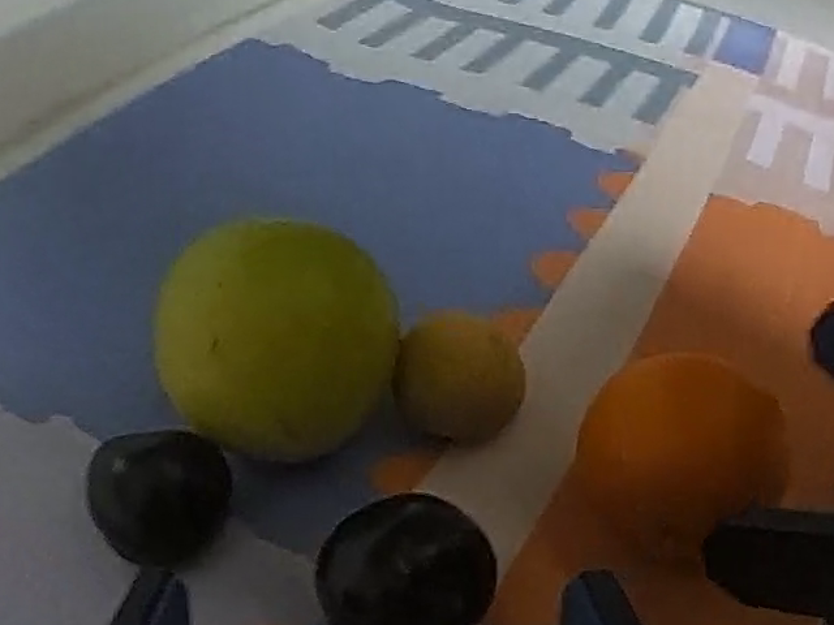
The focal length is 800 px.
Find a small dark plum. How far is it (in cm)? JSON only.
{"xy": [408, 568], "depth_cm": 12.7}
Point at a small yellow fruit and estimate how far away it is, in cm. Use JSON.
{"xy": [459, 380], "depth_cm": 16.0}
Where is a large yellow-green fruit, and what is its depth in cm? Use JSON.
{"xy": [278, 322], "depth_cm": 14.3}
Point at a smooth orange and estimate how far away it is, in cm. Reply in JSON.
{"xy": [683, 444], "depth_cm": 12.9}
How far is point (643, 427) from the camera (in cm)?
13.2
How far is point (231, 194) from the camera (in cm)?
24.3
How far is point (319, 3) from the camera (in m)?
0.36
